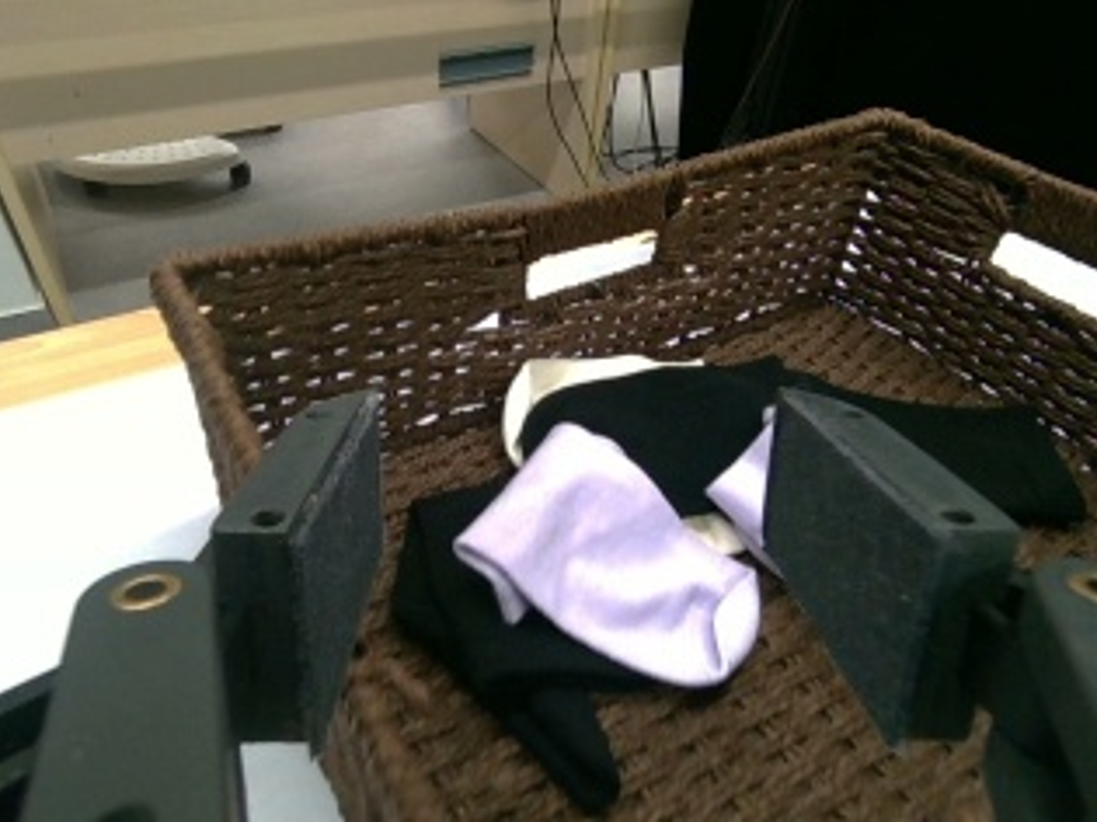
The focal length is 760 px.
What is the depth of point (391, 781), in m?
0.13
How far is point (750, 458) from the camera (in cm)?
31.3
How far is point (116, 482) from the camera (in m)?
0.34
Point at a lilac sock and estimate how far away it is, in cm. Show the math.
Location: (583, 548)
Endpoints: (512, 486), (719, 677)
Size in the image = sqrt((719 - 512)**2 + (677 - 486)**2) = 282 px
Actual size ~ 10.0 cm
Distance from the camera = focal length * actual size / size in the image = 760 * 10.0 / 282 = 27.0 cm
